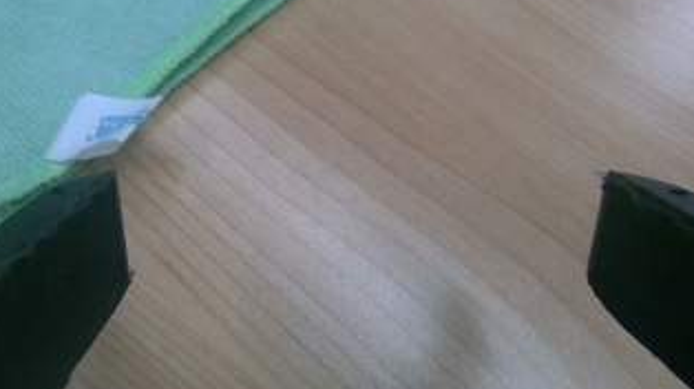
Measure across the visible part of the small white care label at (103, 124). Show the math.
Actual span ≈ 1.8 cm
Edges: (103, 96), (103, 155)
Span in the image = 155 - 96 = 59 px
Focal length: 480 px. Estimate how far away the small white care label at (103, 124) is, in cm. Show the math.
Depth = focal length × actual span / span in the image = 480 × 1.8 / 59 = 14.6 cm
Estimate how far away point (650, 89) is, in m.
0.17
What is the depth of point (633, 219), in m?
0.08
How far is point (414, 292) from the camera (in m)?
0.13
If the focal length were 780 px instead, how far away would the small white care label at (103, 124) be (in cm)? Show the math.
Depth = focal length × actual span / span in the image = 780 × 1.8 / 59 = 23.8 cm
